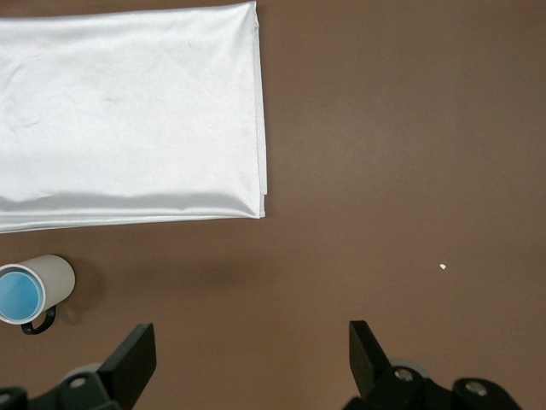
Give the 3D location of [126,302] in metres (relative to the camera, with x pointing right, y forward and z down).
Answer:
(-0.263, 0.583, 0.171)

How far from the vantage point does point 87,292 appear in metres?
0.58

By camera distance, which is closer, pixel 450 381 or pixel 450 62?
pixel 450 62

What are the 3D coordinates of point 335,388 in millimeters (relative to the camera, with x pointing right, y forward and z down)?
(108, 581, 322)

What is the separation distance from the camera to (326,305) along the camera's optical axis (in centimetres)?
57.2

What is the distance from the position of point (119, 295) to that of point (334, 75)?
53.2 centimetres

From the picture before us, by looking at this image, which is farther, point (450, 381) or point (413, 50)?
point (450, 381)

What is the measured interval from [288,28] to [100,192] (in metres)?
0.42

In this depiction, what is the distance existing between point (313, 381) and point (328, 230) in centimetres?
27.1

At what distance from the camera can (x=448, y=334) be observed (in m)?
0.57

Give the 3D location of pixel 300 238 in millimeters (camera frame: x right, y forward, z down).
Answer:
(44, 566, 55)

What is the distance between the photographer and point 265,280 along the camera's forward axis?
0.57 meters

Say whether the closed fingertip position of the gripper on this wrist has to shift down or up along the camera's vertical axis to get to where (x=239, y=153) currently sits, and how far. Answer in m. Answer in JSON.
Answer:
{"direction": "up", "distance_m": 0.149}

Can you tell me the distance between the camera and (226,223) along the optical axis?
568 mm

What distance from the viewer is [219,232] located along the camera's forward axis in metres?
0.57

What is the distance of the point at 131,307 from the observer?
1.914 feet

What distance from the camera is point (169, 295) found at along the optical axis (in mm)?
580

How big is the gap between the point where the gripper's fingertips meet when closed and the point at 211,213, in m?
0.41

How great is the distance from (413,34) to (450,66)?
0.261 ft

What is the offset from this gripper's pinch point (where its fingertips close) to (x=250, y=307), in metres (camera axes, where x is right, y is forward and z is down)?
(-0.032, 0.413, 0.118)

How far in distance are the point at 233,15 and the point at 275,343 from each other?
22.09 inches

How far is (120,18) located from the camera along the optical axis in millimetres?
548

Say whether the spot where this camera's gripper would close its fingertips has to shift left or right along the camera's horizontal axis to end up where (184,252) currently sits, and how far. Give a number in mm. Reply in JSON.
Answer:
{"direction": "left", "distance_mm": 146}

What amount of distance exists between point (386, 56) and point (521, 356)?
563 millimetres
